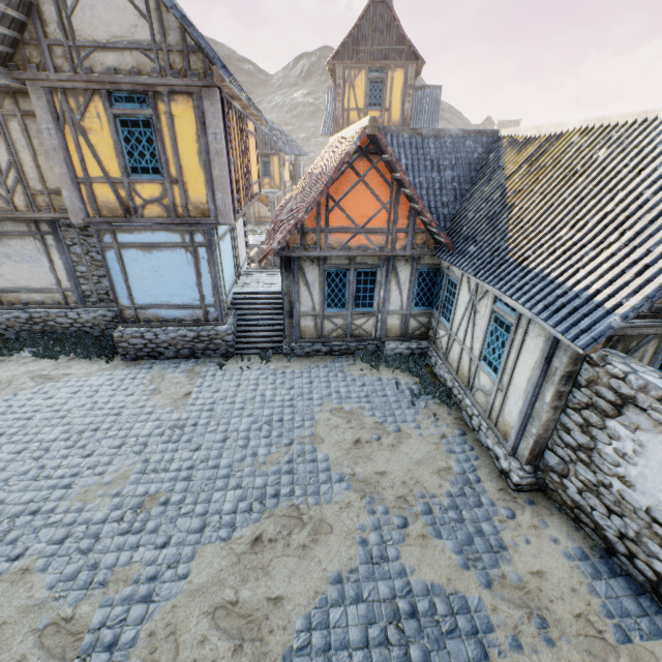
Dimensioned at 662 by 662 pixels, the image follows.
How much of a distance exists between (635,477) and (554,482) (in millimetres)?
1439

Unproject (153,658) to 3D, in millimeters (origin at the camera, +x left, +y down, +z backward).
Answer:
(2232, 4119, -4164)

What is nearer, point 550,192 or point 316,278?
point 550,192

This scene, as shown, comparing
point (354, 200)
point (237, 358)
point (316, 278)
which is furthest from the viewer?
point (237, 358)

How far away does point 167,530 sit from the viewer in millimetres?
5590

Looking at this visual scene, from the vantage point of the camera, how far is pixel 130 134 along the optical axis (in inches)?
308

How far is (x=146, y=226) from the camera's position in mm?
8648

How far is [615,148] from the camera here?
597 cm

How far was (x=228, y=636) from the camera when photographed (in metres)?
4.37

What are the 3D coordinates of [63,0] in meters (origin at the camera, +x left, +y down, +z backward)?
(5.35, -6.61, -6.62)

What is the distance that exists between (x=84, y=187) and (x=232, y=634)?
9.77 m

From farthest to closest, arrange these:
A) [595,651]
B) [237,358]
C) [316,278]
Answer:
1. [237,358]
2. [316,278]
3. [595,651]

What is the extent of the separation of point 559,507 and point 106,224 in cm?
1190

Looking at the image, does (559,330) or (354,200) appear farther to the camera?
(354,200)

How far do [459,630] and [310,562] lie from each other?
7.28 feet

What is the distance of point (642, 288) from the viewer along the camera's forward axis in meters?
4.28

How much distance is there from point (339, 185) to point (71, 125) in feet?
20.6

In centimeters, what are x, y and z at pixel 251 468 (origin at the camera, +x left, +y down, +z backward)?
(161, 279, -674)

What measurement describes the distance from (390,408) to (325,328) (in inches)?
129

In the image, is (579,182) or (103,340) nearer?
(579,182)

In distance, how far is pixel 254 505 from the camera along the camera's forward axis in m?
6.02

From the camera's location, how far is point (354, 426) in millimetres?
7836

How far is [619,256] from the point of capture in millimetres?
4766
